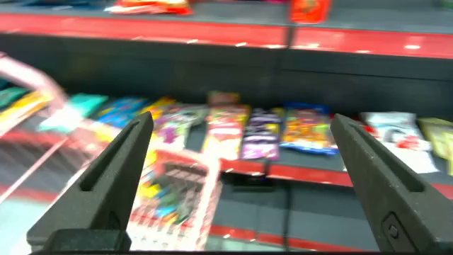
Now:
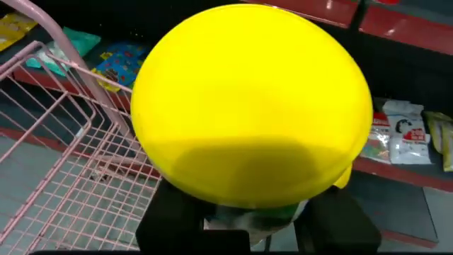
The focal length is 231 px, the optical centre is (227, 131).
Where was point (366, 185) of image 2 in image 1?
hidden
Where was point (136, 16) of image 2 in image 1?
[131, 75]
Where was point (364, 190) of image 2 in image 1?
hidden
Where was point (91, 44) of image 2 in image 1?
[95, 104]
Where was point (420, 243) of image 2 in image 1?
out of view
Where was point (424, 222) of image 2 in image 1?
out of view
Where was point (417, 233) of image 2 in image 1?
out of view
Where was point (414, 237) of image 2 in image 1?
out of view
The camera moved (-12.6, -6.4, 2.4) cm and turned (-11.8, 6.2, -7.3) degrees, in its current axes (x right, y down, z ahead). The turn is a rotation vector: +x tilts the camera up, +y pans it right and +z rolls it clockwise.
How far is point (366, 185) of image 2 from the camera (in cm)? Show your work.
Match in image 1: hidden, so can't triangulate
Depth: about 114.7 cm
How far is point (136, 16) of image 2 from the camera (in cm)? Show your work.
Match in image 1: (131, 75)
Lens distortion: small
Corrected for the turn = (131, 75) rotated by (11.8, -6.2, 7.3) degrees = (103, 1)
Disparity in x = 103 - 136 = -33 px
Pixels from centre = 103 - 227 = -124 px
Depth = (focal length * move right - pixels from centre * move ahead) / disparity = (231 * (-12.6) - (-124) * 2.4) / (-33) = (-2910.6 - (-297.6)) / (-33) = -2613 / (-33) = 79.2 cm
